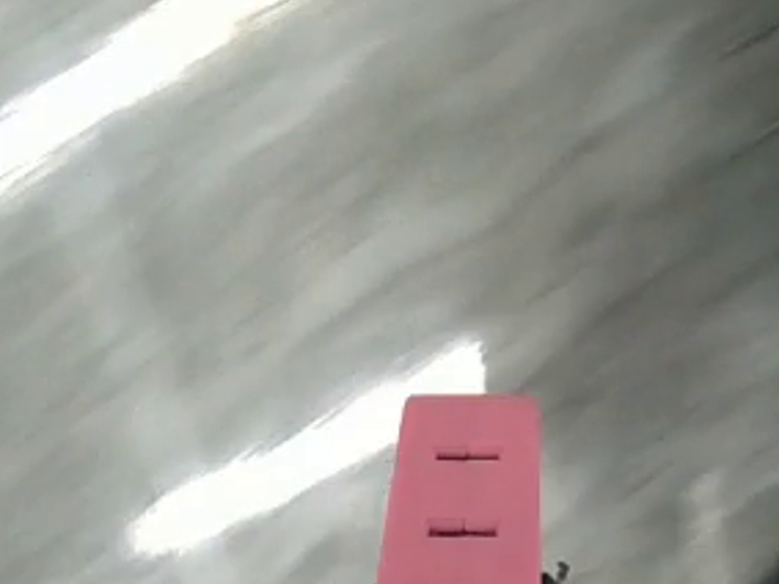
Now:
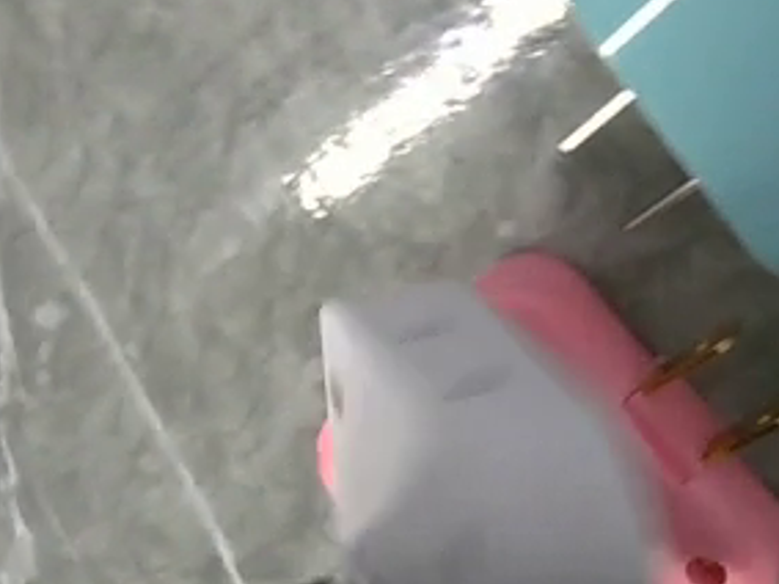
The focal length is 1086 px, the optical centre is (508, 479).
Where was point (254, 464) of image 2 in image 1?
[243, 374]
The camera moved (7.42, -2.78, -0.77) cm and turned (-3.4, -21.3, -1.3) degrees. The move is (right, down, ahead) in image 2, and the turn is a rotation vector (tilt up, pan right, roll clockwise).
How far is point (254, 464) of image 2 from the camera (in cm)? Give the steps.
Same point in image 1: (243, 374)
Lens distortion: small
With the camera's turn undone = (243, 374) rotated by (3.4, 21.3, 1.3) degrees = (655, 309)
Disparity in x = 655 - 254 = 401 px
Pixels from centre = 655 - 508 = 147 px
Depth = (focal length * move right - pixels from centre * move ahead) / disparity = (1086 * 7.42 - 147 * (-0.77)) / 401 = (8058.12 - (-113.19)) / 401 = 8171.31 / 401 = 20.4 cm
